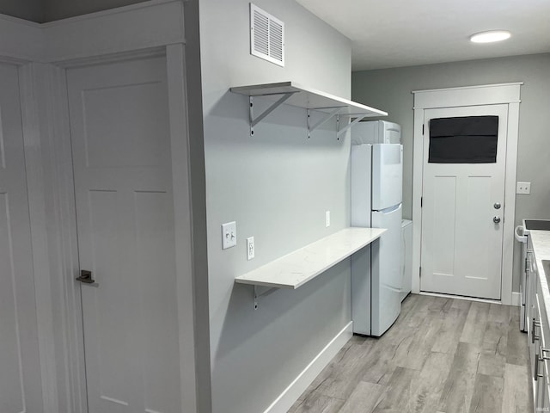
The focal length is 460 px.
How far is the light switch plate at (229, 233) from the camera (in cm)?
216.8
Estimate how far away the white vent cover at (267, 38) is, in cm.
245.3
